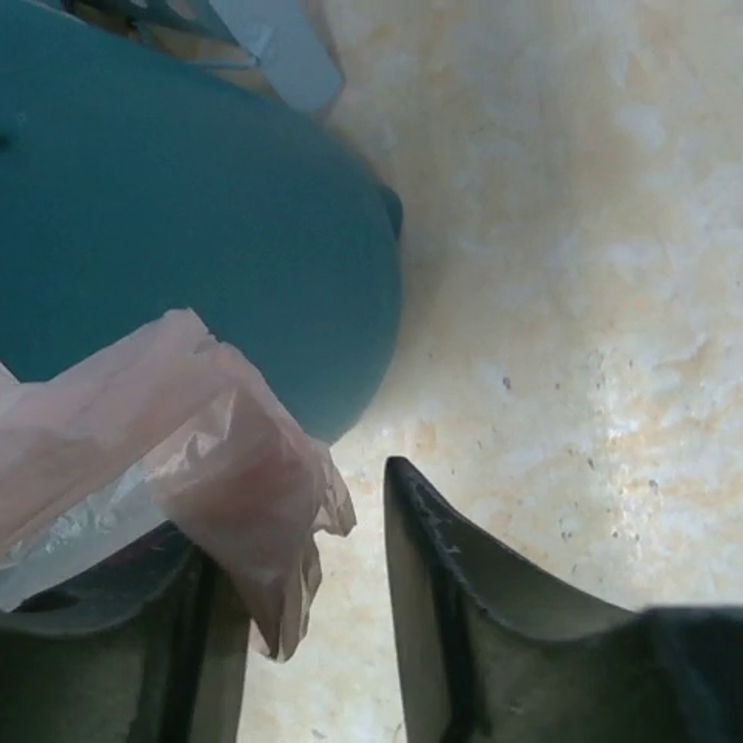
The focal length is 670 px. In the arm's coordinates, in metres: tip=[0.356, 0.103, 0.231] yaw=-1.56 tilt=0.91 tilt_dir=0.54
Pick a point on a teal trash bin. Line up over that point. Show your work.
Teal trash bin: at (81, 189)
Where the gripper would land: (563, 376)
Offset right in the picture ≈ -0.060 m
Offset up in the picture ≈ 0.063 m
Picture right, in the arm's axes = (cos(yaw), sin(yaw)) = (cos(-1.56), sin(-1.56)) = (0.011, -1.000)
Picture up, in the arm's axes = (-sin(yaw), cos(yaw)) = (1.000, 0.011)
Move = offset right × picture right + offset up × picture up = -0.060 × (0.011, -1.000) + 0.063 × (1.000, 0.011) = (0.062, 0.061) m
New position = tip + move = (0.356, 0.103) + (0.062, 0.061) = (0.418, 0.164) m
Distance to move = √(0.062² + 0.061²) = 0.087 m
Lined up before the move (within 0.02 m)? 0.087 ≥ 0.02, so no
